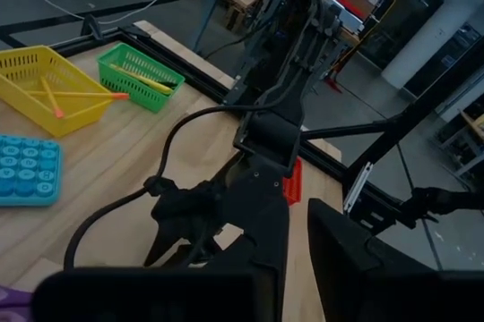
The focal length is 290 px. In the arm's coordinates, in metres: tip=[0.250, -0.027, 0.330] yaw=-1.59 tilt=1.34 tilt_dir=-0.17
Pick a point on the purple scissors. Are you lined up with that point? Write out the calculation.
Purple scissors: at (8, 300)
Spot straight below the gripper: below the picture
Offset right in the picture: about -0.123 m
Offset up in the picture: about 0.079 m
Picture right, in the arm's axes = (cos(yaw), sin(yaw)) = (cos(-1.59), sin(-1.59)) = (-0.019, -1.000)
Picture up, in the arm's axes = (-sin(yaw), cos(yaw)) = (1.000, -0.019)
Move = offset right * picture right + offset up * picture up = -0.123 * (-0.019, -1.000) + 0.079 * (1.000, -0.019) = (0.081, 0.121) m
Target = tip + move = (0.250, -0.027) + (0.081, 0.121) = (0.331, 0.094) m
Distance to move = sqrt(0.081^2 + 0.121^2) = 0.146 m
Lined up (within 0.02 m)? 0.146 >= 0.02, so no
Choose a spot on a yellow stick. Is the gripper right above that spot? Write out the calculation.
Yellow stick: at (58, 111)
Spot straight below the gripper: below the picture
Offset right in the picture: about -0.212 m
Offset up in the picture: about 0.296 m
Picture right, in the arm's axes = (cos(yaw), sin(yaw)) = (cos(-1.59), sin(-1.59)) = (-0.019, -1.000)
Picture up, in the arm's axes = (-sin(yaw), cos(yaw)) = (1.000, -0.019)
Move = offset right * picture right + offset up * picture up = -0.212 * (-0.019, -1.000) + 0.296 * (1.000, -0.019) = (0.300, 0.206) m
Target = tip + move = (0.250, -0.027) + (0.300, 0.206) = (0.550, 0.179) m
Distance to move = sqrt(0.300^2 + 0.206^2) = 0.364 m
Lined up (within 0.02 m)? 0.364 >= 0.02, so no
